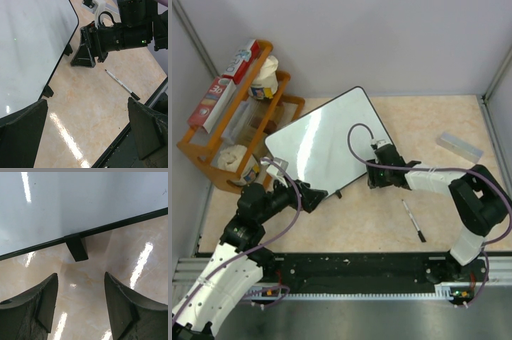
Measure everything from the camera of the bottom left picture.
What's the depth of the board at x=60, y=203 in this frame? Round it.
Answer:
15 centimetres
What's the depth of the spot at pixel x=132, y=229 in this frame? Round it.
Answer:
14 centimetres
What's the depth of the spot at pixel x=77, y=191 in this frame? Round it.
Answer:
14 centimetres
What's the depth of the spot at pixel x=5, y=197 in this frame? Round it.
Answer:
15 centimetres
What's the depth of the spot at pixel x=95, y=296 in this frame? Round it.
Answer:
16 centimetres
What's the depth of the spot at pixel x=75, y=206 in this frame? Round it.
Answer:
14 centimetres
